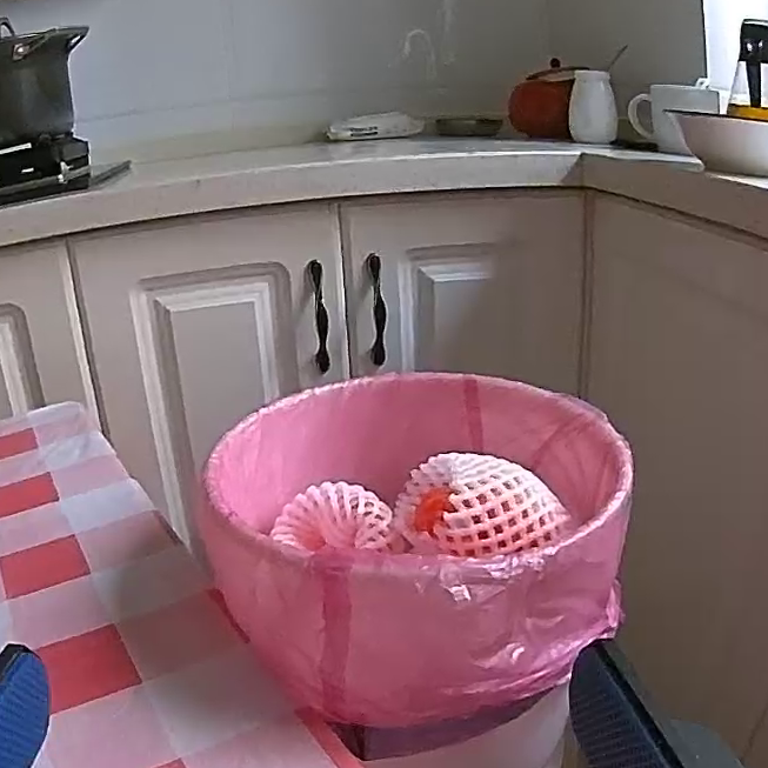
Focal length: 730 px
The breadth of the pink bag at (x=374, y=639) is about 204mm.
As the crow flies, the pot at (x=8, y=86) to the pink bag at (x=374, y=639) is 904mm.
